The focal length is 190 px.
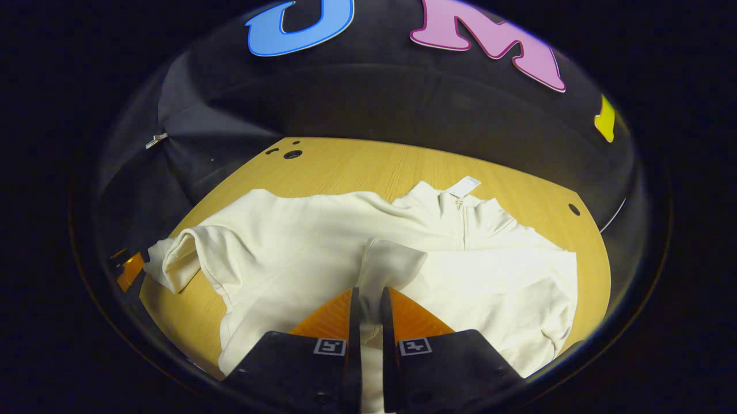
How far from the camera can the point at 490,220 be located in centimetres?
26.7

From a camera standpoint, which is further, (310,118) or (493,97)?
(310,118)

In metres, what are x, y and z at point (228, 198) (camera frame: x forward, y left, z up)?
(0.338, 0.325, 0.034)

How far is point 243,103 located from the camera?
385 mm

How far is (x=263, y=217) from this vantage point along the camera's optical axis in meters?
0.277

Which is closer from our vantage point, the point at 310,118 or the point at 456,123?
the point at 456,123

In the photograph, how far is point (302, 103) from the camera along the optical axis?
0.400 meters

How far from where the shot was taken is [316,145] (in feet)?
1.665

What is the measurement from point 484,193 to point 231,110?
2.529 ft

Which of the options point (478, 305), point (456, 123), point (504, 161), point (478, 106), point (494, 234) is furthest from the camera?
point (504, 161)

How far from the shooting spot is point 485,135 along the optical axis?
379mm

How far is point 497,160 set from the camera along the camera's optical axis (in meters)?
0.442

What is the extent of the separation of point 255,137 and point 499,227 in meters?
0.735

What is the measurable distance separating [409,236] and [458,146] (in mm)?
368

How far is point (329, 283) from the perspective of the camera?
0.197m

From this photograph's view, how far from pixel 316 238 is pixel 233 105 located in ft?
1.917

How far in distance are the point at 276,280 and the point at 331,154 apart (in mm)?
379

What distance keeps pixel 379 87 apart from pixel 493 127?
0.303 meters

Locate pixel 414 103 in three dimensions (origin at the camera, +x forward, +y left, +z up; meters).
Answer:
(0.358, -0.107, 0.287)

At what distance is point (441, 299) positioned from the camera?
0.581 ft

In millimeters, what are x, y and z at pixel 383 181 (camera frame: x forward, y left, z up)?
(369, -29, 69)

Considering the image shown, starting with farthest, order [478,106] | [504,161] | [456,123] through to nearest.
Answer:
[504,161]
[456,123]
[478,106]
